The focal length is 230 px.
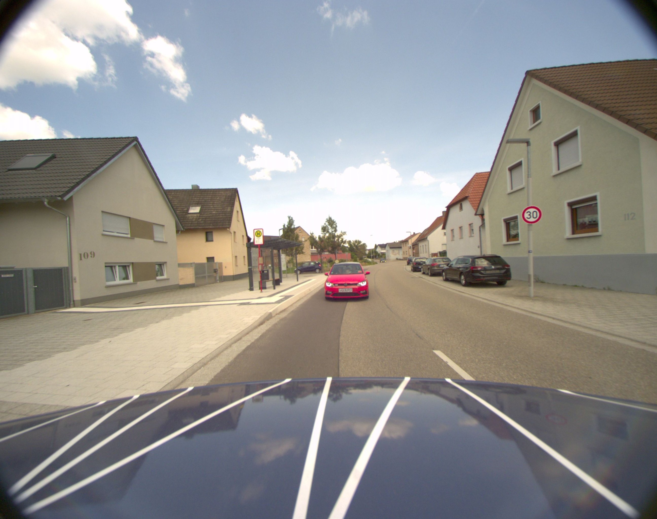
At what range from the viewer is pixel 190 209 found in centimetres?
2483

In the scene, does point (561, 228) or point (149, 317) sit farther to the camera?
point (561, 228)

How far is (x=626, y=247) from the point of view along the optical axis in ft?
24.8

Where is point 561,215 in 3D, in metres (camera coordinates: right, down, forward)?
(9.83, -2.00, 9.79)

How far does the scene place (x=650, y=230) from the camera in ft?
22.8

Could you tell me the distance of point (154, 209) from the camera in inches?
588

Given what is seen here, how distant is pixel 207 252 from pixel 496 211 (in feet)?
79.4

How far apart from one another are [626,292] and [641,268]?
90cm

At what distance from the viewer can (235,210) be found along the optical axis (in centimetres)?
2534

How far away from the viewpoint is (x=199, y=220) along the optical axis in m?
23.1

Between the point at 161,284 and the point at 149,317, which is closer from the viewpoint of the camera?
the point at 149,317

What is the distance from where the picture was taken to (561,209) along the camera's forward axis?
32.0 ft

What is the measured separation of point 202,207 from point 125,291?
14.2 m

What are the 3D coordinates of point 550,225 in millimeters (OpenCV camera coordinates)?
(9868, -1620, 10327)

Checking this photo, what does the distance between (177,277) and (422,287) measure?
1672cm

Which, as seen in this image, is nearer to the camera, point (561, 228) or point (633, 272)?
point (633, 272)

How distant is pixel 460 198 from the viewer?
21.3 metres

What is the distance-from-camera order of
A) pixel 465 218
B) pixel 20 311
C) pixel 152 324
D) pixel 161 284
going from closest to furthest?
1. pixel 152 324
2. pixel 20 311
3. pixel 161 284
4. pixel 465 218

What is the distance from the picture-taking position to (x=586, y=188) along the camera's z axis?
8.69m

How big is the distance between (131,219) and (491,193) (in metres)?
21.3

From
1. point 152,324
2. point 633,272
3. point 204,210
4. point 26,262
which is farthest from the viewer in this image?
point 204,210

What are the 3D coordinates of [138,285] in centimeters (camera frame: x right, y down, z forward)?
(-1098, 137, 1327)

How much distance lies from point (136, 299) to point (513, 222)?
21.3 m
